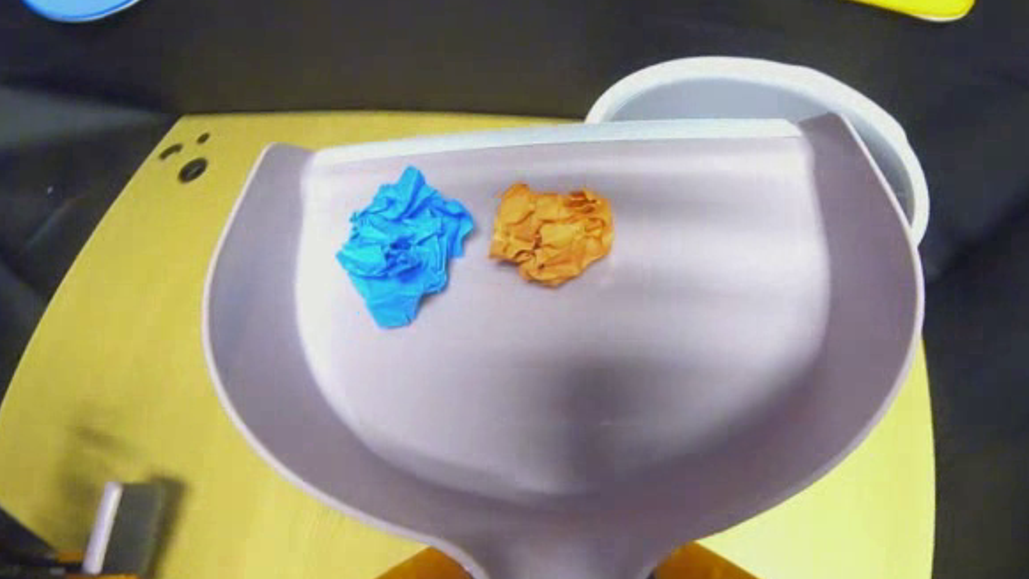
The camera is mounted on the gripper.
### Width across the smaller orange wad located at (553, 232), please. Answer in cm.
around 3.9 cm

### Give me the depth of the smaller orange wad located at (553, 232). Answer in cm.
around 18.0 cm

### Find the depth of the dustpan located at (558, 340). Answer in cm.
around 17.3 cm

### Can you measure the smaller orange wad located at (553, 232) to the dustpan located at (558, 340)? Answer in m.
around 0.039 m

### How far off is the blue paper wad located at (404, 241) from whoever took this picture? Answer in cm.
around 18.1 cm

